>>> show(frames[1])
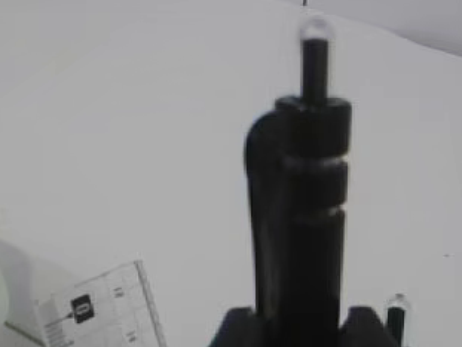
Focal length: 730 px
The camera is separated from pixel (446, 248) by 0.426 m.
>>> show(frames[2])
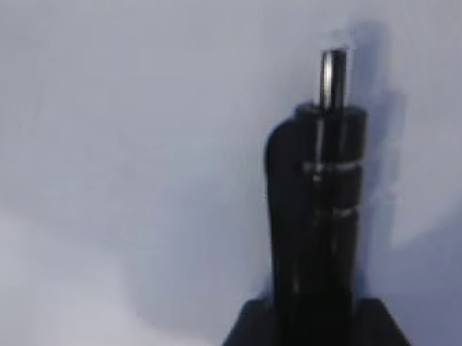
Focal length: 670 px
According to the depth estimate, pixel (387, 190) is 0.115 m from the camera.
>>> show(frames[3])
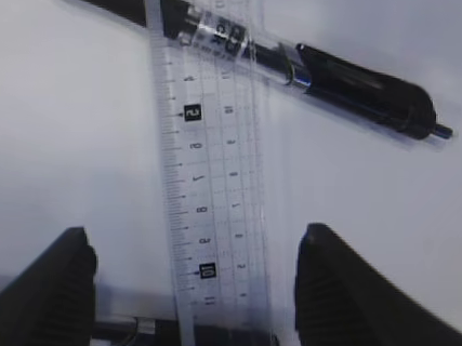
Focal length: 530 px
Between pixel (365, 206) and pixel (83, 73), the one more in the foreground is pixel (83, 73).
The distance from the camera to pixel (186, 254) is 0.168 m.
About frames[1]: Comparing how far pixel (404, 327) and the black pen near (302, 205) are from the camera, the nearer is the black pen near (302, 205).
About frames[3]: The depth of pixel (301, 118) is 0.175 m.
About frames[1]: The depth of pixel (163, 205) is 0.449 m.
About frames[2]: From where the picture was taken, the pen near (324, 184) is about 0.100 m away.
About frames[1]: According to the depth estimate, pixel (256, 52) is 0.715 m from the camera.
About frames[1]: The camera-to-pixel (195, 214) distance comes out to 0.442 m.
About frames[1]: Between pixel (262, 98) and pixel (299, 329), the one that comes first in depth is pixel (299, 329).
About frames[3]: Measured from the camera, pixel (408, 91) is 0.171 m away.
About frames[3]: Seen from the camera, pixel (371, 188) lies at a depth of 0.187 m.
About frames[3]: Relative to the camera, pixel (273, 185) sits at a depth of 0.180 m.
